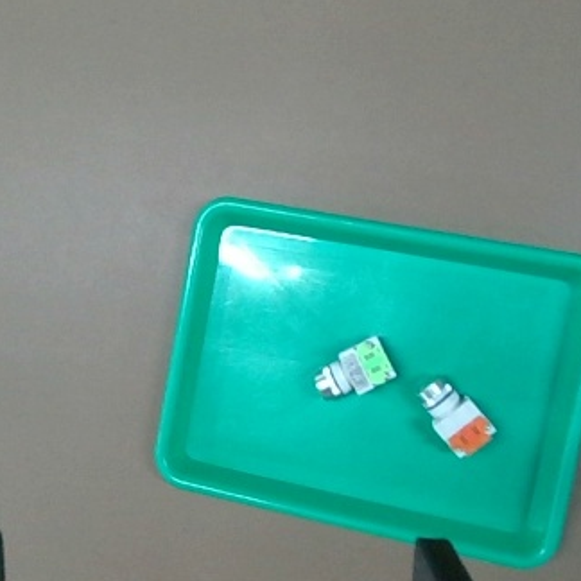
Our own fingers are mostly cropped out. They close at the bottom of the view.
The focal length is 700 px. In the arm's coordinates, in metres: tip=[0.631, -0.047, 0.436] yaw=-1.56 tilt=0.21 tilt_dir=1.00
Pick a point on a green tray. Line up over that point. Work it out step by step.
Green tray: at (289, 286)
Where the gripper would land: (334, 401)
Error right in the image ~ -0.036 m
Error up in the image ~ 0.099 m
Image right, in the arm's axes = (cos(yaw), sin(yaw)) = (cos(-1.56), sin(-1.56)) = (0.011, -1.000)
Image up, in the arm's axes = (-sin(yaw), cos(yaw)) = (1.000, 0.011)
Move = error right * image right + error up * image up = -0.036 * (0.011, -1.000) + 0.099 * (1.000, 0.011) = (0.099, 0.037) m
New position = tip + move = (0.631, -0.047) + (0.099, 0.037) = (0.730, -0.010) m
Length of the move = sqrt(0.099**2 + 0.037**2) = 0.106 m
Lined up already (within 0.02 m)? 0.106 >= 0.02, so no
